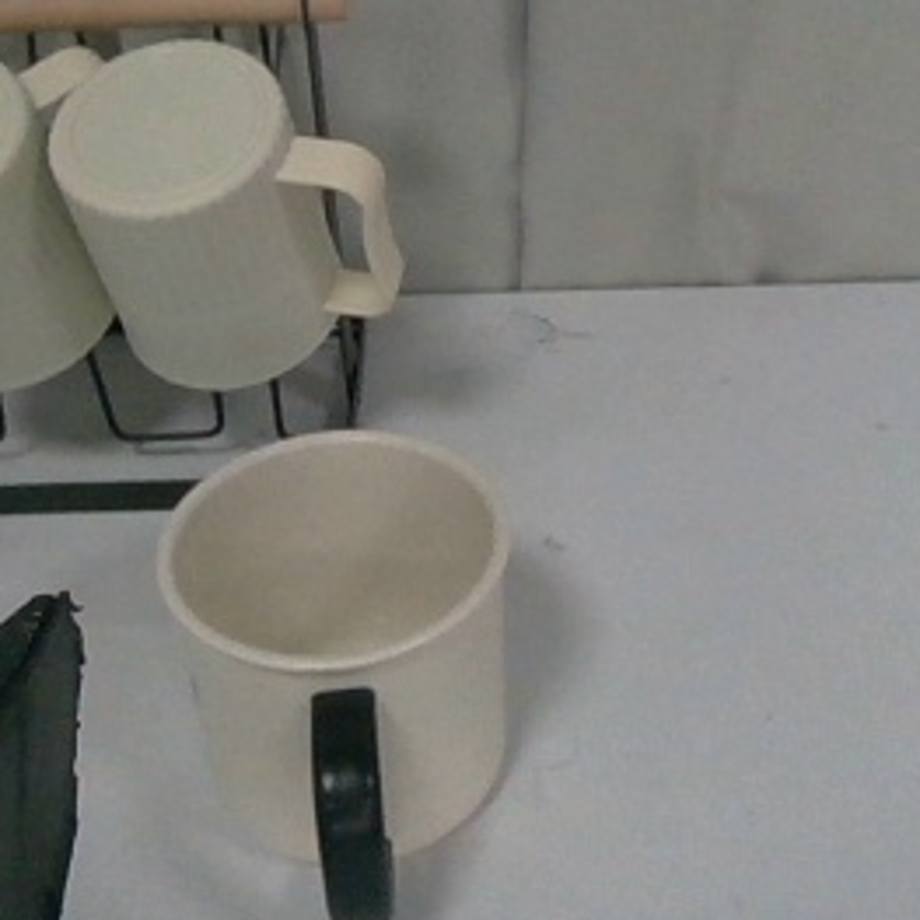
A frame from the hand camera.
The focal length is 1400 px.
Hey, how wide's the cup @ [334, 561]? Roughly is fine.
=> Roughly 81 mm
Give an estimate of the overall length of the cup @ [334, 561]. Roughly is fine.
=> Roughly 121 mm
